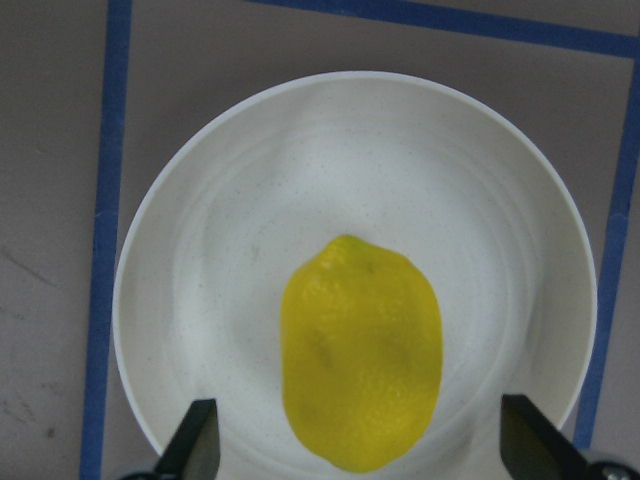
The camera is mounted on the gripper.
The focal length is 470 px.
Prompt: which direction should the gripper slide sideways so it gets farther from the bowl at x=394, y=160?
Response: left

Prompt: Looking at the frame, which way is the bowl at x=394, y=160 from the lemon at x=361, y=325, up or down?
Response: up

